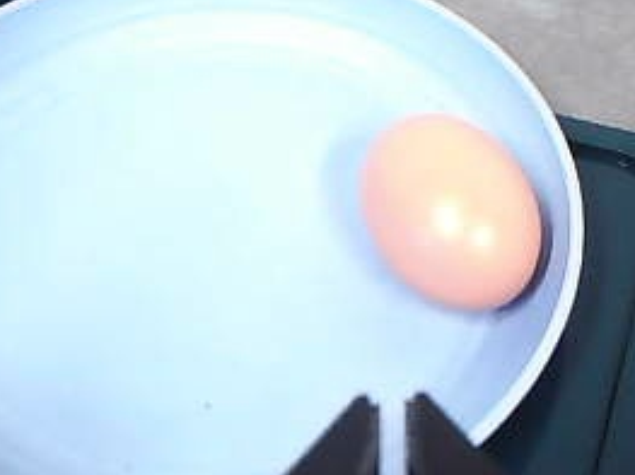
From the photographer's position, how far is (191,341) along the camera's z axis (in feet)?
0.953

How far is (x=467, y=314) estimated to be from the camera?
0.290 meters

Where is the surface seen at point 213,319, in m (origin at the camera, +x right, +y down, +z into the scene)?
(-0.027, 0.022, 0.294)

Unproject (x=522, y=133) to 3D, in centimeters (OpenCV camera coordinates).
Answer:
(5.8, -2.9, 30.4)

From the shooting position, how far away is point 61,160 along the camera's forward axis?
1.073 feet

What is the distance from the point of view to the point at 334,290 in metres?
0.298

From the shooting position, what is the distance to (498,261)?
268mm

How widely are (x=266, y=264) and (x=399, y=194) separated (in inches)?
1.91

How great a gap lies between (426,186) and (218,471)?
8.5 cm

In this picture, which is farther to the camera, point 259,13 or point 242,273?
point 259,13

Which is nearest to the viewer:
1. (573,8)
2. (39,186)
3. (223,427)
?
(223,427)

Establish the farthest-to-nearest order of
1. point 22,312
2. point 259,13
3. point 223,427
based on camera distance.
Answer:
point 259,13 → point 22,312 → point 223,427

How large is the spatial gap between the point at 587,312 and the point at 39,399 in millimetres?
144

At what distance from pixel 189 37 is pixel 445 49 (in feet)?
0.270

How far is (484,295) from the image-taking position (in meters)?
0.272

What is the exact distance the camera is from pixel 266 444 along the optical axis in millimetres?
272

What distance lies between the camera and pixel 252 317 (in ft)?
0.966

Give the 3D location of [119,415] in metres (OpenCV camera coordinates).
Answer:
(-0.049, 0.044, 0.278)

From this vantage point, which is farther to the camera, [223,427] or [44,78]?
[44,78]

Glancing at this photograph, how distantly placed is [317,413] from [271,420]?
0.011 m

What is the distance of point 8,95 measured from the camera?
1.092 ft

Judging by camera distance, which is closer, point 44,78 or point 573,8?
point 44,78
